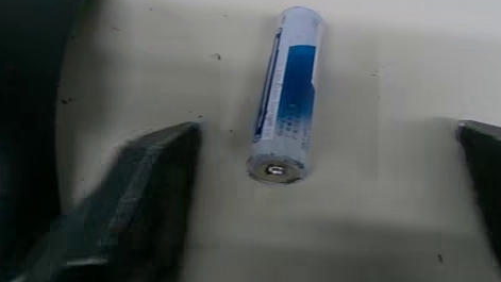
Operator: Determine whether the battery at x=280, y=152 is narrower than 3 cm.
Robot: Yes.
